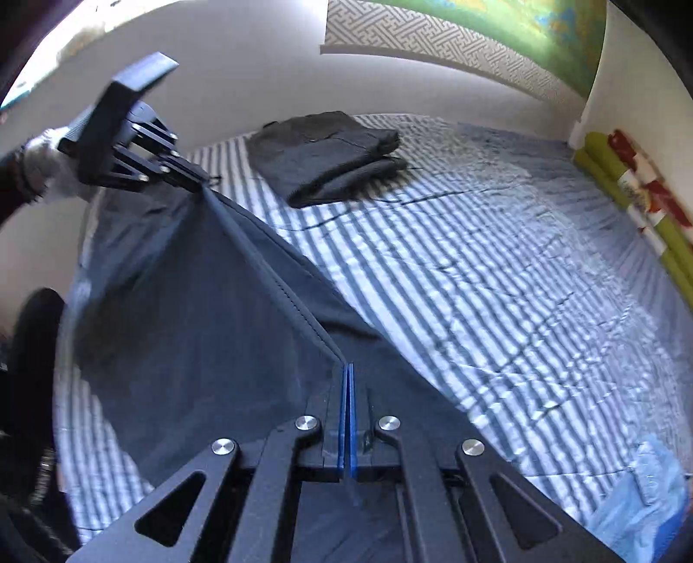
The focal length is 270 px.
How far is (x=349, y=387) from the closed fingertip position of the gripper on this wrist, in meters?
0.030

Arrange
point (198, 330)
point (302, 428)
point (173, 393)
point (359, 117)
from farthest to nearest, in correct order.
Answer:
point (359, 117) → point (198, 330) → point (173, 393) → point (302, 428)

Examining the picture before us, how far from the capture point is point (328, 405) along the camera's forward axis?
3.47 inches

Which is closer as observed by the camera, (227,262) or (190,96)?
(227,262)

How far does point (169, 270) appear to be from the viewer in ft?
0.831

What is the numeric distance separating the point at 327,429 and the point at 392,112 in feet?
2.648

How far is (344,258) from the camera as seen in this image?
28.6 cm

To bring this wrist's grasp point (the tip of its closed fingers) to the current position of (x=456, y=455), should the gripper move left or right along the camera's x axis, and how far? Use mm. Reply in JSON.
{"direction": "right", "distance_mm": 29}

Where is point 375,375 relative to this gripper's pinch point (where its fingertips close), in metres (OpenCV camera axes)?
(0.020, 0.021, 0.072)

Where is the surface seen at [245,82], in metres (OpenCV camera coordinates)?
(-0.233, -0.494, 0.426)

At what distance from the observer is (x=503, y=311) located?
25.6cm

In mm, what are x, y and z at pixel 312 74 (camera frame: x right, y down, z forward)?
(-85, -535, 466)

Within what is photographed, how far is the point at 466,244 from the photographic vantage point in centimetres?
31.3

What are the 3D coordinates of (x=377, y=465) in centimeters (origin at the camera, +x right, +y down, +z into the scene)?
(0.8, 4.5, 6.3)

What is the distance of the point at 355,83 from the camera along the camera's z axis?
51.8 cm

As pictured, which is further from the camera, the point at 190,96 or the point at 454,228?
the point at 190,96

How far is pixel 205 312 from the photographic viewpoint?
0.756 feet

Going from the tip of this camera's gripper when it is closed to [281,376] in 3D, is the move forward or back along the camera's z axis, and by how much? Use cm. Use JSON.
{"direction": "forward", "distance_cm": 6.6}

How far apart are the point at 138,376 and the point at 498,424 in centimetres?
32.7

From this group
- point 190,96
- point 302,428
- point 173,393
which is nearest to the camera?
point 302,428

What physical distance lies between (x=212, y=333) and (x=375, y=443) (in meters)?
0.199

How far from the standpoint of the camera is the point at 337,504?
142 mm

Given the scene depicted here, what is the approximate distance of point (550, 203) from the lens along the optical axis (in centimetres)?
42.5

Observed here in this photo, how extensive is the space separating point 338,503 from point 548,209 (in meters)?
0.573

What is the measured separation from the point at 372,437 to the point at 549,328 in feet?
0.926

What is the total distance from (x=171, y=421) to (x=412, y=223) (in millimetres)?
339

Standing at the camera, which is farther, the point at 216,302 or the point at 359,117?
the point at 359,117
